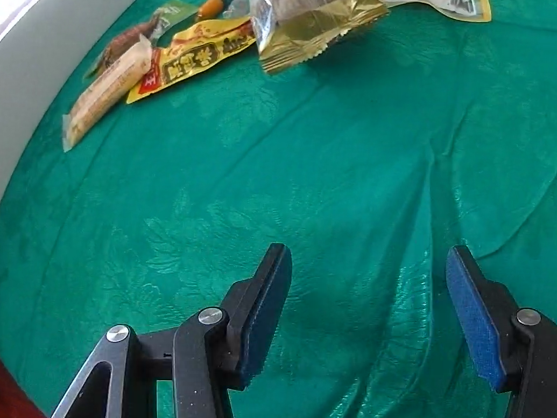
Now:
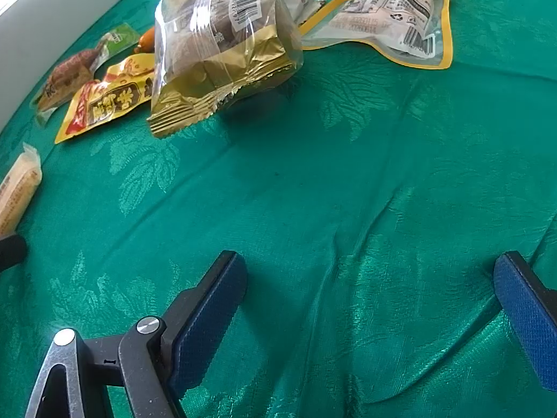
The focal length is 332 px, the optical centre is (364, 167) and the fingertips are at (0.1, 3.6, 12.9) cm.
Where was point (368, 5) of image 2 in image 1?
out of view
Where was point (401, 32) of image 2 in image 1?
out of view
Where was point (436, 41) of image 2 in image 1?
[474, 2]
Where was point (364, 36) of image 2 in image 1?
out of view
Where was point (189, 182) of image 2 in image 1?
[294, 113]
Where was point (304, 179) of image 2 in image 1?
[396, 103]
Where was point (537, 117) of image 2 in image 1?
out of view
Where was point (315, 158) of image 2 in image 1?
[400, 88]
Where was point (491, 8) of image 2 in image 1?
out of view
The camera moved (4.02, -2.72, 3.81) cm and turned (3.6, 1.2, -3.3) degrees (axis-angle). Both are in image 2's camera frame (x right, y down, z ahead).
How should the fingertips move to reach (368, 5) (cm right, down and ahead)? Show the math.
Match in image 1: out of view, so can't triangulate
Depth ≈ 18.8 cm
Right of the camera ≈ 0.3 cm
Down from the camera ≈ -10.0 cm
Offset = (right, down, depth) − fingertips = (0.3, -10.0, 18.8) − (0.1, 3.6, 12.9) = (0.2, -13.6, 5.9) cm
If I closed now, would that point be between the fingertips? no
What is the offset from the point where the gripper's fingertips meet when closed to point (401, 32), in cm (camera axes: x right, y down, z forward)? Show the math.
Match in image 1: out of view, so can't triangulate
Depth ≈ 17.5 cm
Right of the camera ≈ 2.1 cm
Down from the camera ≈ -7.5 cm
Offset = (right, down, depth) − fingertips = (2.1, -7.5, 17.5) − (0.1, 3.6, 12.9) = (2.0, -11.1, 4.6) cm
If I closed now, would that point be between the fingertips? no
